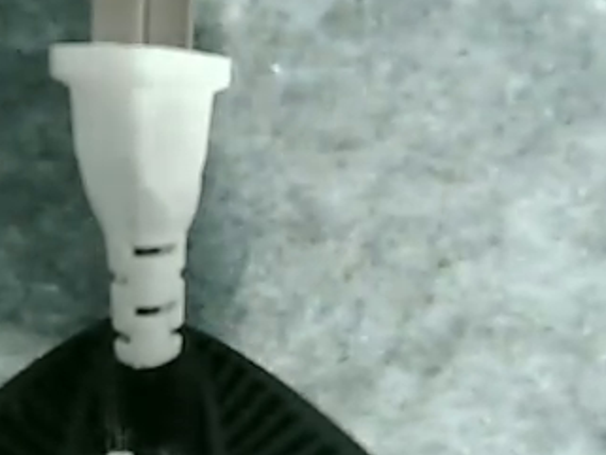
[request] What's the distance between the two-prong plug at 140,136 and point 114,448 in inches? Answer in a sentence.
[reply] That's roughly 1.7 inches.
[request] how about the two-prong plug at 140,136, is it farther than 1.5 inches from the camera
Reply YES or NO.
[reply] YES
[request] Which one is more distant from the lens: point 144,34 or point 282,131? Answer in a sentence.
[reply] I think point 282,131.
[request] What is the distance between the camera and point 114,448 in inches? Answer in a sentence.
[reply] That's 4.3 inches.
[request] Point 85,414 closer than 2 inches to the lens? Reply YES or NO.
[reply] NO
[request] How far back from the lens is point 142,87 in inches? Answer in a sentence.
[reply] Its depth is about 3.5 inches.
[request] How far away from the viewer does point 259,420 sit in inches? Answer in a sentence.
[reply] Point 259,420 sits about 4.0 inches away.
[request] How far back from the lens is point 70,34 in inches? Tell me briefly.
[reply] Estimated at 4.3 inches.
